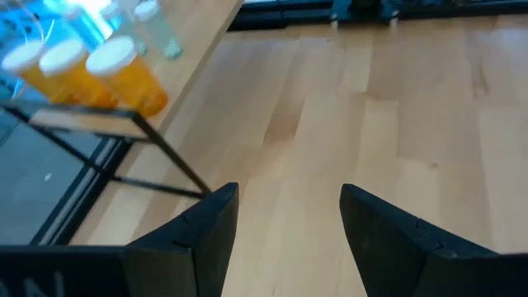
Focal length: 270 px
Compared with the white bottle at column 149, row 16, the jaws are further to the right in the image.
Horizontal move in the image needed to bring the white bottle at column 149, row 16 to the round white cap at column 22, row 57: left.
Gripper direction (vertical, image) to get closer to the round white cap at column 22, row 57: up.
